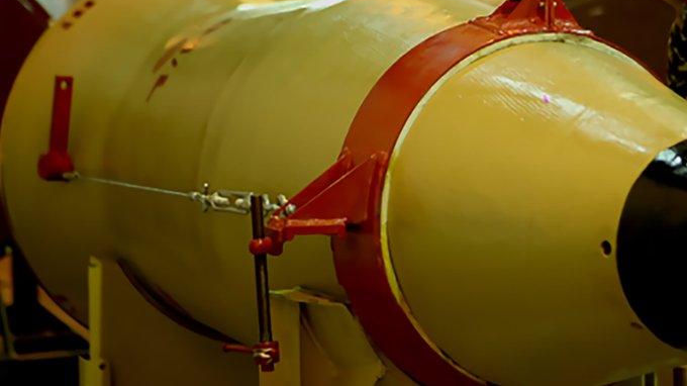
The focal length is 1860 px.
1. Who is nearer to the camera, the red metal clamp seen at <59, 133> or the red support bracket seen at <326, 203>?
the red support bracket
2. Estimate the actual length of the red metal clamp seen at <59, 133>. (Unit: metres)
0.23m
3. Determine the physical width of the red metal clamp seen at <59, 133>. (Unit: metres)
0.04m
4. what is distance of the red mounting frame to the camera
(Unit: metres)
3.04m
